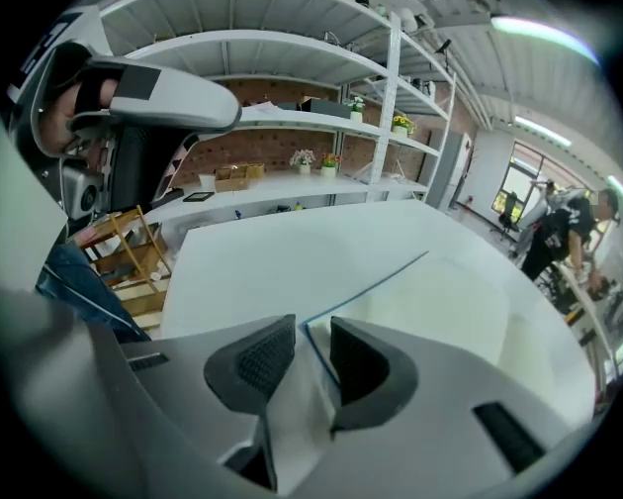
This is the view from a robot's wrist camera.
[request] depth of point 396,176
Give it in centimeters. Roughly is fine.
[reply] 144cm.
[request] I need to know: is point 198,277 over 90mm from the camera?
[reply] Yes.
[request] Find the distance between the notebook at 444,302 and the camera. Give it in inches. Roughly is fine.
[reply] 5in.
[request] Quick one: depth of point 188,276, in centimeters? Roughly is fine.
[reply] 14cm.
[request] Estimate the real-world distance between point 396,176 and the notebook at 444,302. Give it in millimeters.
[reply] 1757mm.
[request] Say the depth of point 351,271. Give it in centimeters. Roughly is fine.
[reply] 17cm.
